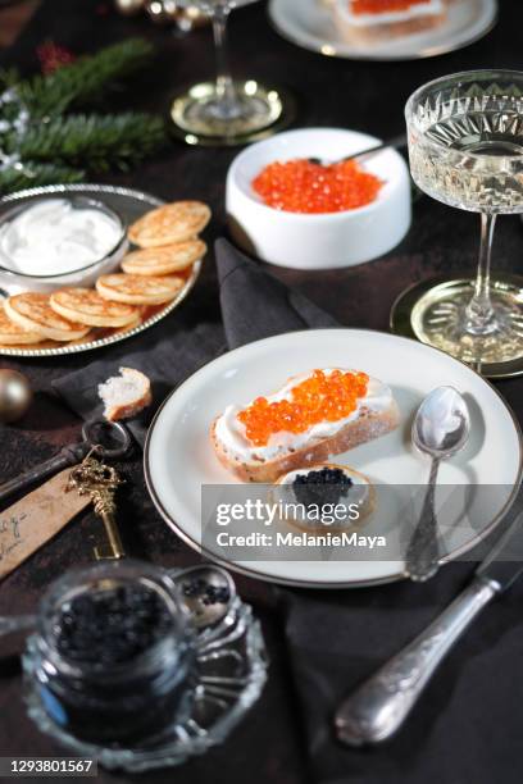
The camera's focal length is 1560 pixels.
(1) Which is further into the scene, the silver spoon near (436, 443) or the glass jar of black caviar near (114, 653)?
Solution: silver spoon
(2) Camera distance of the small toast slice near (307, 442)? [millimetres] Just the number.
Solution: 842
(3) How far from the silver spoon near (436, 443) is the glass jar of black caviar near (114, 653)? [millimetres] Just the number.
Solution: 234
